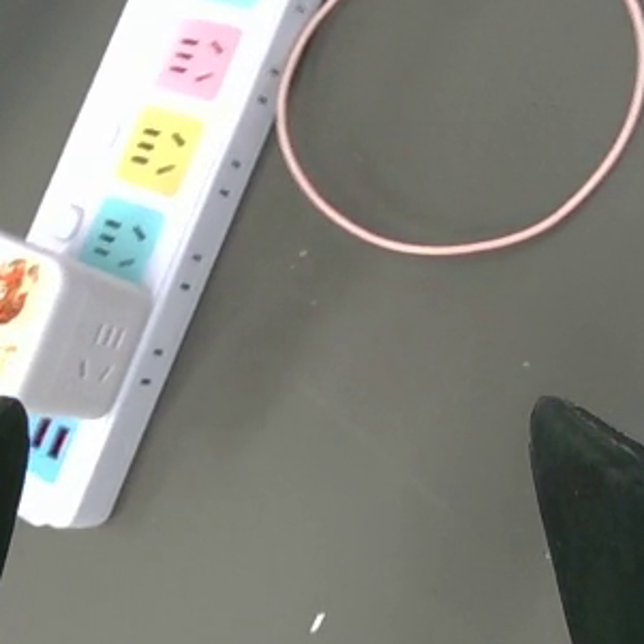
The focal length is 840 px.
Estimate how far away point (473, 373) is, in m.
0.309
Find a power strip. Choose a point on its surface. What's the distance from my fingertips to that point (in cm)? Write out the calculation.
Where the fingertips would meet: at (278, 414), depth ≈ 14.9 cm
Power strip: at (178, 112), depth ≈ 34.7 cm
Forward = object depth - fingertip depth = 34.7 - 14.9 = 19.8 cm
Right of the fingertips ≈ -4.6 cm
Down from the fingertips ≈ -9.8 cm
Distance = √(forward² + right² + down²) = √(19.8² + (-4.6)² + (-9.8)²) = 22.6 cm
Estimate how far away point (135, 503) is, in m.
0.352
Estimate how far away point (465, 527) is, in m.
0.299
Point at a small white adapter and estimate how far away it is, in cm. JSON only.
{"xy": [35, 326], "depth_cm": 28.1}
